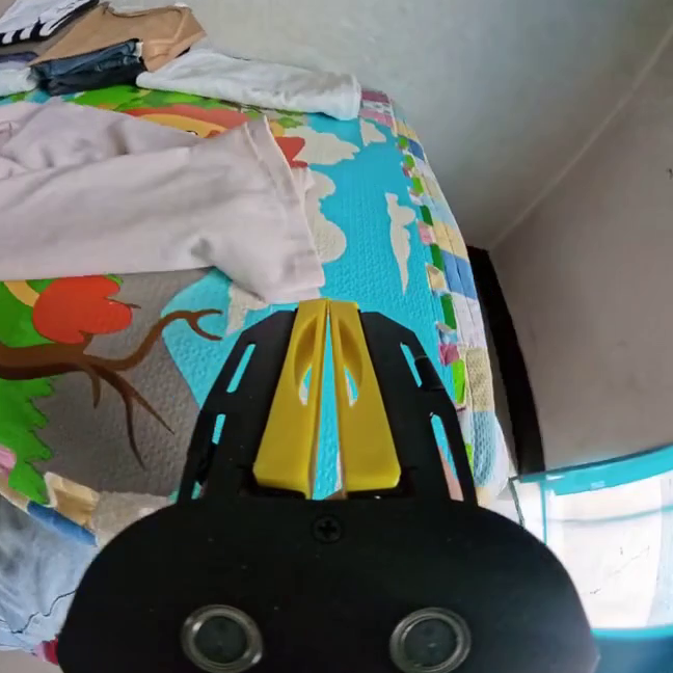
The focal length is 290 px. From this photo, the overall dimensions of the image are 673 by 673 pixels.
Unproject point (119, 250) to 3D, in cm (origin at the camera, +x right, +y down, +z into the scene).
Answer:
(-27.6, -10.2, 29.9)

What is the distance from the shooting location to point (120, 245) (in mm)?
301

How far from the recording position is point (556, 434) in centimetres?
128.1

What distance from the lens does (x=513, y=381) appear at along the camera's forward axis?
1615 millimetres

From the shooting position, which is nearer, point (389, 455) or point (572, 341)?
point (389, 455)

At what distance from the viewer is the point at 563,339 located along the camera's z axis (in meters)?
1.304

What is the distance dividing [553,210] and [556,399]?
3.502ft

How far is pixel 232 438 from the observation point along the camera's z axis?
0.068m

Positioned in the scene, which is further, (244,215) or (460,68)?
(460,68)

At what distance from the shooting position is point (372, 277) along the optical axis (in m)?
0.416

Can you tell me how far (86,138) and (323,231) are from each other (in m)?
0.537

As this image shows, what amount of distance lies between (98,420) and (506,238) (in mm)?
2175

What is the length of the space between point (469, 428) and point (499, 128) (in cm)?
144.6

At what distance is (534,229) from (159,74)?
78.41 inches

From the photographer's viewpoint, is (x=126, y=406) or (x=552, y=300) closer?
(x=126, y=406)

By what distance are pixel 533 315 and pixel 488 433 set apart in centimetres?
151.0

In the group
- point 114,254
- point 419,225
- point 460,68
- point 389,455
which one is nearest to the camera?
point 389,455

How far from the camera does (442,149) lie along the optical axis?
47.15 inches

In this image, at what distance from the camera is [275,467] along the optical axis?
0.064 metres

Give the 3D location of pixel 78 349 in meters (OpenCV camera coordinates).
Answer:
(-0.283, 0.023, 0.247)

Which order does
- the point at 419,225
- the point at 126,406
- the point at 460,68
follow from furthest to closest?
the point at 460,68 → the point at 419,225 → the point at 126,406

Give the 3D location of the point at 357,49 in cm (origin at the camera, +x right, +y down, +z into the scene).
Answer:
(9.6, -110.6, 78.9)

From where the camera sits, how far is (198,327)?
308mm
